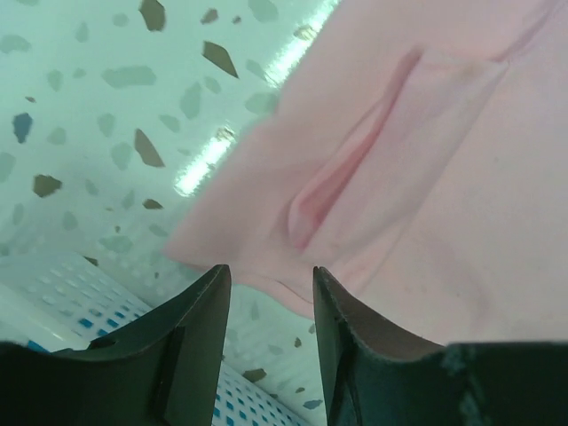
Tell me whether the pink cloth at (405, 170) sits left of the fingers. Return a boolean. False
